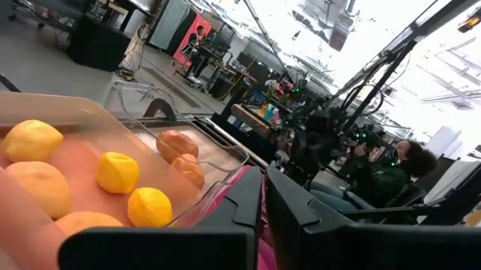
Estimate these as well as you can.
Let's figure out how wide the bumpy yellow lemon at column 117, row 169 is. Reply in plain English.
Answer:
I'd put it at 5.3 cm.
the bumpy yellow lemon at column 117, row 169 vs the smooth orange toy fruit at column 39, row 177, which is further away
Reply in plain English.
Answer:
The bumpy yellow lemon.
